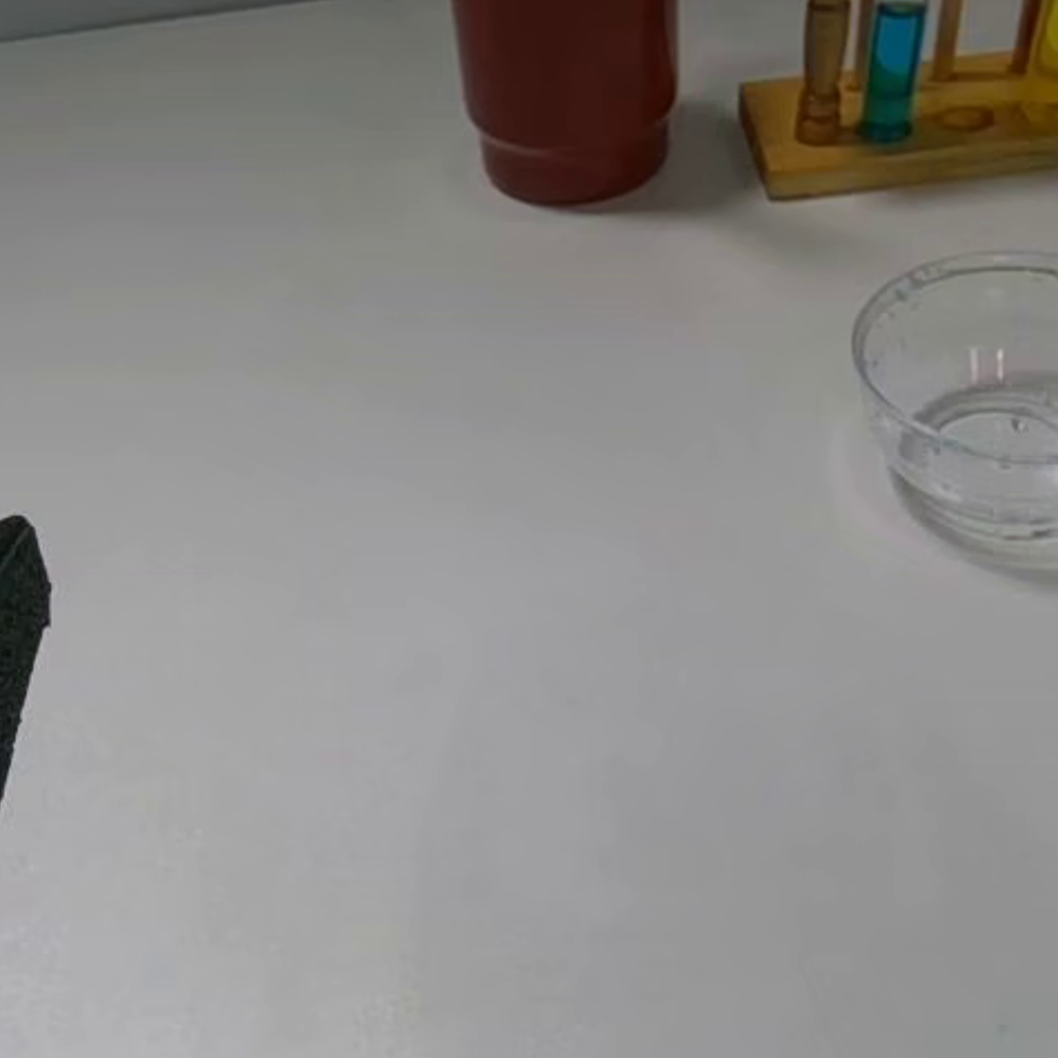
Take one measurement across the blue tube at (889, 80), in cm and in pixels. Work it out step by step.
True size ≈ 4.6 cm
Endpoints: (882, 140), (900, 1)
Apparent size = √((900 - 882)² + (140 - 1)²) = 140 px
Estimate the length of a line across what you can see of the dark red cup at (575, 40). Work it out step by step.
True size ≈ 7.3 cm
Endpoints: (458, 40), (674, 40)
Apparent size = 674 - 458 = 216 px
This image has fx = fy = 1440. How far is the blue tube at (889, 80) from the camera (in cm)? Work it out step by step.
Distance = focal length × true size / apparent size = 1440 × 4.6 / 140 = 47.3 cm
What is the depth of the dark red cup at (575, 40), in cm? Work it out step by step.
Distance = focal length × true size / apparent size = 1440 × 7.3 / 216 = 48.7 cm
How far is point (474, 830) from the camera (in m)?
0.337
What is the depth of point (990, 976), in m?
0.297
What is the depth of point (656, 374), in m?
0.441
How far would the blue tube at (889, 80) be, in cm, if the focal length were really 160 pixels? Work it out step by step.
Distance = focal length × true size / apparent size = 160 × 4.6 / 140 = 5.3 cm
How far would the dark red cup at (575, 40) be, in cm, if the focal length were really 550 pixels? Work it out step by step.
Distance = focal length × true size / apparent size = 550 × 7.3 / 216 = 18.6 cm
